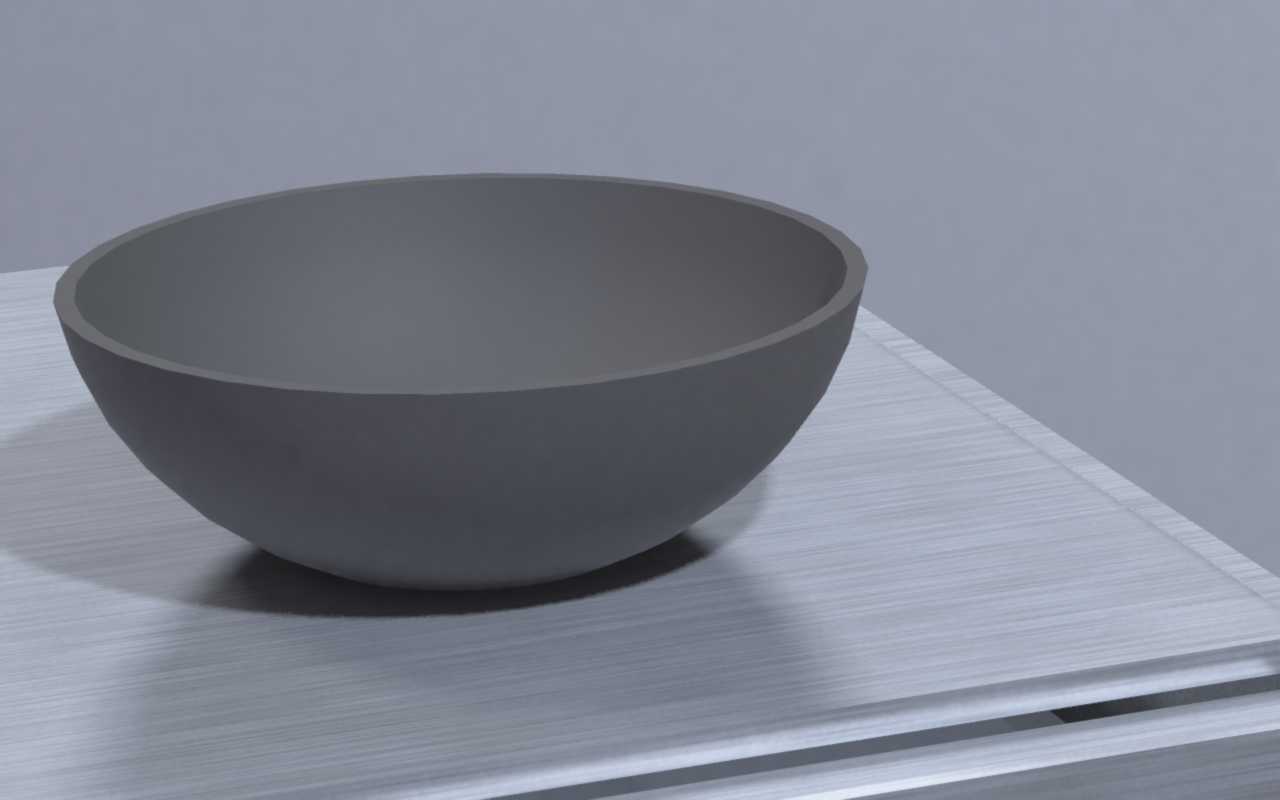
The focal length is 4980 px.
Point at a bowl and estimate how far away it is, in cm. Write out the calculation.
Position in the image: (463, 322)
Opposite edges: (93, 397), (837, 367)
Apparent size = √((837 - 93)² + (397 - 367)²) = 745 px
Real size ≈ 10.6 cm
Depth = focal length · real size / apparent size = 4980 · 10.6 / 745 = 70.9 cm
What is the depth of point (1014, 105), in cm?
322.3
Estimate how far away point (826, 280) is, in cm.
73.8
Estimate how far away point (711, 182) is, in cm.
333.3
